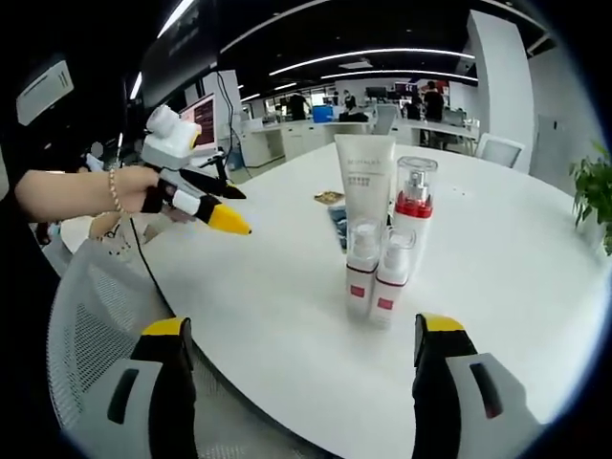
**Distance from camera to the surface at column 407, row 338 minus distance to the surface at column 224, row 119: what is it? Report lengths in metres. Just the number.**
-3.51

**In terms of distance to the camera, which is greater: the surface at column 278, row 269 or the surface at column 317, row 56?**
surface at column 317, row 56

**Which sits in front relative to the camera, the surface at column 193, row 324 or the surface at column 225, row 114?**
surface at column 193, row 324

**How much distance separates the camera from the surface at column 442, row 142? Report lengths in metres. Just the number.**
2.45

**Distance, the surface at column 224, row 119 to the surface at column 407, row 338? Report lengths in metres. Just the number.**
4.72

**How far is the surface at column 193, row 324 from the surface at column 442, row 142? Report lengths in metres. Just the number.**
3.59

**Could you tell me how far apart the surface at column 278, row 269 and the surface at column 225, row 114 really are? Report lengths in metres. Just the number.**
4.60

